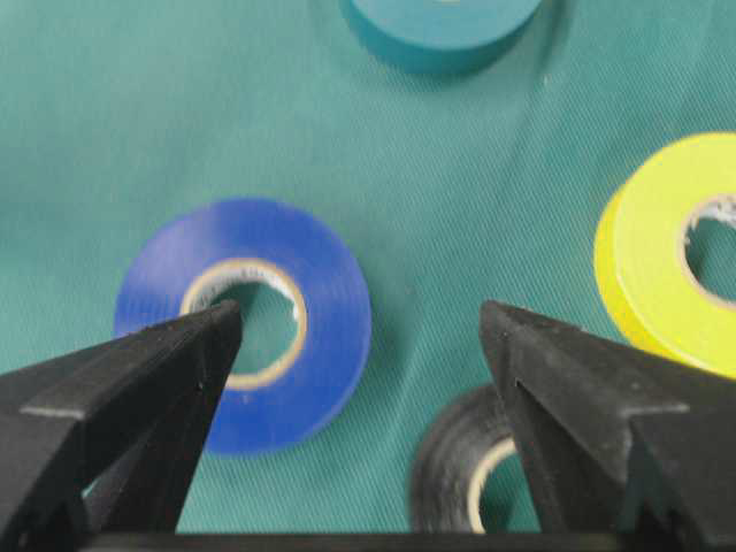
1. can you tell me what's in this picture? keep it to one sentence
several rolls of tape in different colours are lying on a green fabric surface, with two dark gripper fingers reaching in from the bottom.
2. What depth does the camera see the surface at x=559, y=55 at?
Approximately 0.248 m
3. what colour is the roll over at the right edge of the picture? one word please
yellow
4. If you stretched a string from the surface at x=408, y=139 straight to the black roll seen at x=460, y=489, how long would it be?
Approximately 0.110 m
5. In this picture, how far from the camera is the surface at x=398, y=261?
Approximately 0.234 m
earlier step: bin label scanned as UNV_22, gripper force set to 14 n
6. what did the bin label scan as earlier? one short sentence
the bin label scanned as UNV_22.
